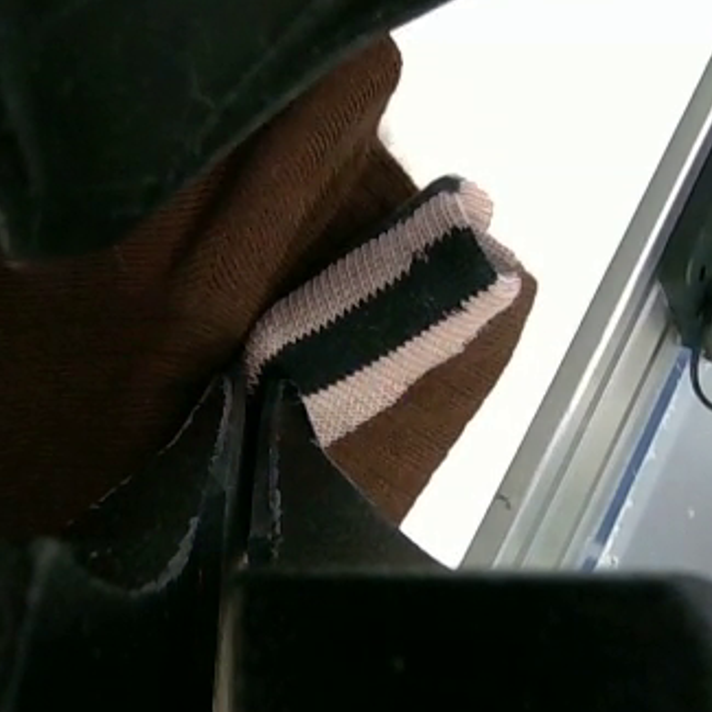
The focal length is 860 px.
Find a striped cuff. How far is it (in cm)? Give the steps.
Location: (417, 290)
Opposite edges: (344, 257), (430, 370)
Apparent span = √((430 − 344)² + (370 − 257)²) = 142 px
True span ≈ 2.4 cm
Distance = focal length × true span ÷ apparent span = 860 × 2.4 ÷ 142 = 14.5 cm
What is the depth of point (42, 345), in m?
0.12
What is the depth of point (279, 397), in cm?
12.9
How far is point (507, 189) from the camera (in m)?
0.21
